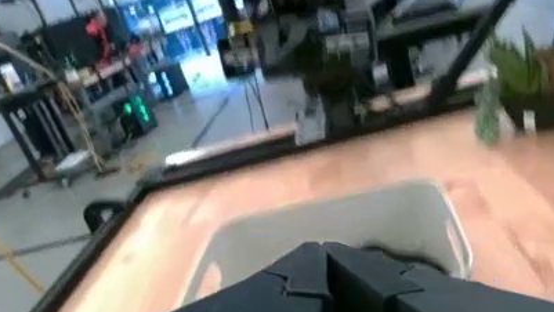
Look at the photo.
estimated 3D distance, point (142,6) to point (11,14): 1.33 m
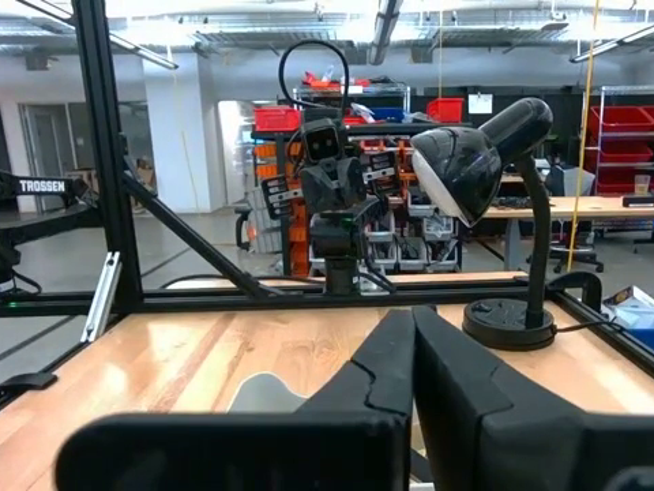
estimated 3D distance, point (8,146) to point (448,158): 6.07 m
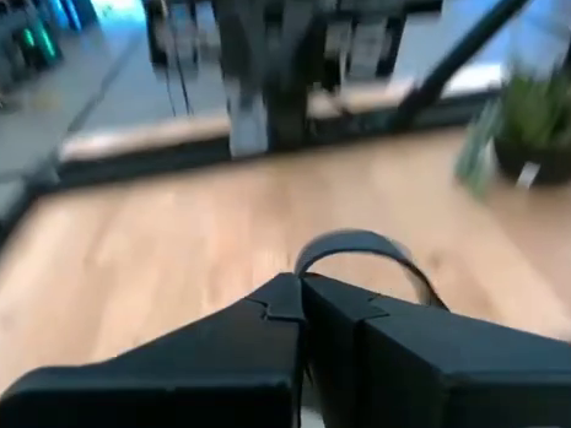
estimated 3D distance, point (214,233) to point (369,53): 0.23 m
